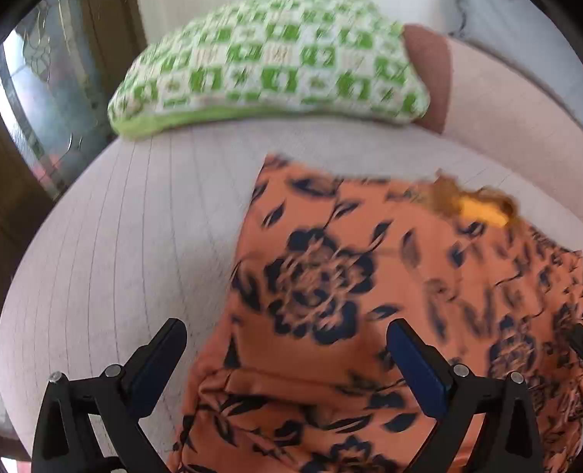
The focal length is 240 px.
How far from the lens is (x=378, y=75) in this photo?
24.1 centimetres

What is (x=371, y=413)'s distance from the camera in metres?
0.101

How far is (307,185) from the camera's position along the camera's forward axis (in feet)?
0.597

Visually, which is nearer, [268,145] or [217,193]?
[217,193]

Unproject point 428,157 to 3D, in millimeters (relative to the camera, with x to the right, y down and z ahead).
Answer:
(201, -118, 288)

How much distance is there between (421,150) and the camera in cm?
30.0

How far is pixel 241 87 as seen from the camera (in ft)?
0.841

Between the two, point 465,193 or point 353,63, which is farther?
point 353,63

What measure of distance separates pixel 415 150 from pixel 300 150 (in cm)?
17.5

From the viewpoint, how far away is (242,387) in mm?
107

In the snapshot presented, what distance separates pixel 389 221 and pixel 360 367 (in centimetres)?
10.8

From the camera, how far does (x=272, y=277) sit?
0.489 feet

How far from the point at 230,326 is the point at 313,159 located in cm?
20.7

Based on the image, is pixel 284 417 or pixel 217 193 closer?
pixel 284 417

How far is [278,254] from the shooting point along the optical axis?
0.157 meters

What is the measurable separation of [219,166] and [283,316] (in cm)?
19.8

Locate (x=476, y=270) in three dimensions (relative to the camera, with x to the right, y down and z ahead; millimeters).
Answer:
(159, 26, 153)

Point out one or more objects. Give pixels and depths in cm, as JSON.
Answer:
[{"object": "orange floral garment", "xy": [363, 296], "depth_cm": 14.3}, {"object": "pale quilted bed", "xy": [132, 238], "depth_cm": 20.0}, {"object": "green-and-white pillow", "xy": [271, 65], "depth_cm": 24.2}]
